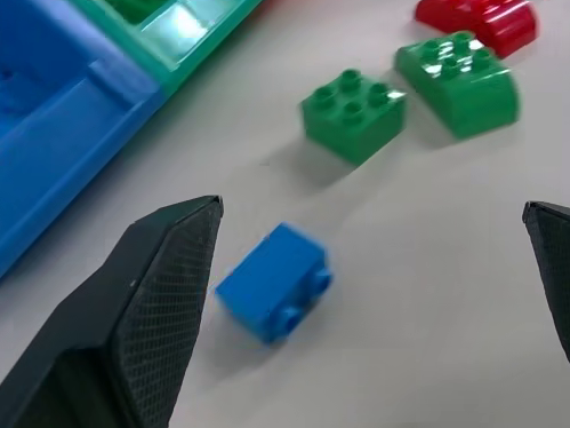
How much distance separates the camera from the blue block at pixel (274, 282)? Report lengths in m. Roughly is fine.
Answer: 0.13 meters
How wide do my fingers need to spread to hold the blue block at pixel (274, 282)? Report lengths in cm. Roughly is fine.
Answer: 3 centimeters
